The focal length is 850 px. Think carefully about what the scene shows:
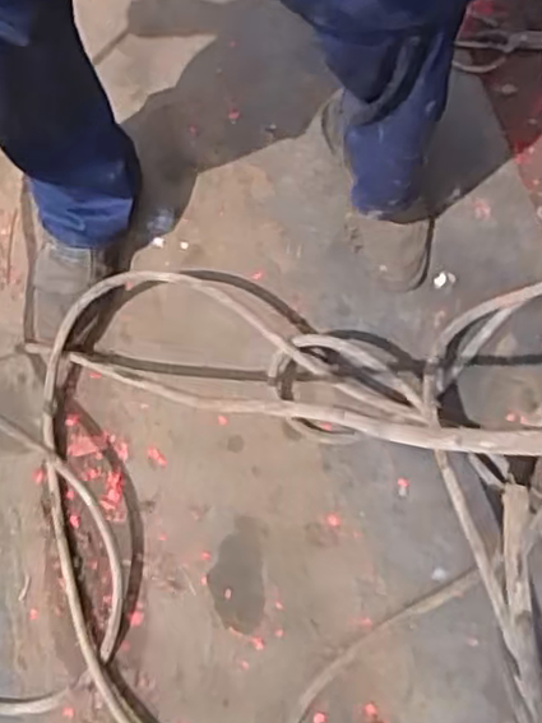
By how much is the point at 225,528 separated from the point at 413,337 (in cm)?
33.7

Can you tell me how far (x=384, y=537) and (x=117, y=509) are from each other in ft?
1.059

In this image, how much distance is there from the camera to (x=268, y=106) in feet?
3.948

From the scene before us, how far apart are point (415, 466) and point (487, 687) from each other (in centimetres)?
24.6

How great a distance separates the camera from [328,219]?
3.831ft

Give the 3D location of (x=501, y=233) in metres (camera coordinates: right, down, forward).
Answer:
(0.298, -0.173, 1.168)

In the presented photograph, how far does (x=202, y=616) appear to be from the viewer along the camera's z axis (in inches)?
41.31

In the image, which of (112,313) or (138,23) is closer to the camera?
(112,313)

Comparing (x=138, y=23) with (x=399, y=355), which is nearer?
(x=399, y=355)

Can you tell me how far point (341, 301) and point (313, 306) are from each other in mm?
37

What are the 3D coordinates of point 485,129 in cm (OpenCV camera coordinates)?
(29.2, -32.4, 120.2)

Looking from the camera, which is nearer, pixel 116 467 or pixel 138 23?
pixel 116 467

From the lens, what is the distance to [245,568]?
1.069 meters

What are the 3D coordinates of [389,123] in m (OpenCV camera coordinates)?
(0.129, -0.264, 0.940)

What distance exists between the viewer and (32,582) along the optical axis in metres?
1.043

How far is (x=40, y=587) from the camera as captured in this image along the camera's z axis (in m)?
1.044

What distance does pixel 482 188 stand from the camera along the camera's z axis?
3.868ft

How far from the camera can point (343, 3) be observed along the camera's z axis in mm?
677

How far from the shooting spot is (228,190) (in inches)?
45.85

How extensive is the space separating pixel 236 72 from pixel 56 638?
808mm

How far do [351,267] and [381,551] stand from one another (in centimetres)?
35.6
